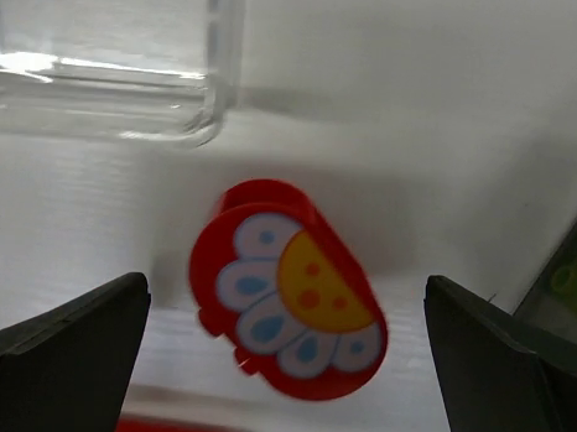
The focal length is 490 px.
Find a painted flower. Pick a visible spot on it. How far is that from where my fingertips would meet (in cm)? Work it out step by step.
Where the fingertips would meet: at (284, 286), depth ≈ 14.9 cm
Painted flower: at (301, 317), depth ≈ 12.9 cm
Ahead = object depth − fingertip depth = 12.9 − 14.9 = -2.0 cm
Right of the fingertips ≈ 0.5 cm
Down from the fingertips ≈ 0.6 cm
Straight-line distance = √(ahead² + right² + down²) = √((-2.0)² + 0.5² + 0.6²) = 2.1 cm
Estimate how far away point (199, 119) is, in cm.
14.3
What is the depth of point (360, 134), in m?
0.147
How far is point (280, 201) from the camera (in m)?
0.142
